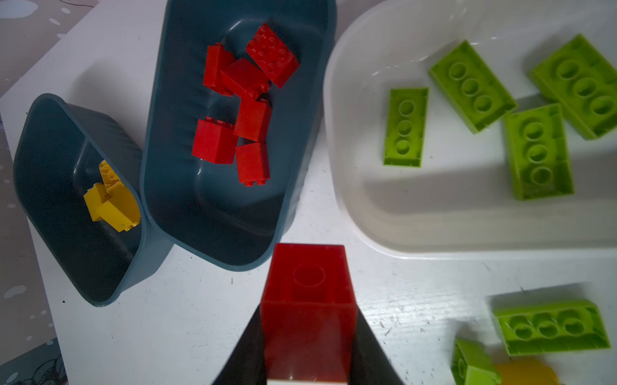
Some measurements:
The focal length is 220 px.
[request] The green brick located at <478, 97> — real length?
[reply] It's about 6.3 cm long.
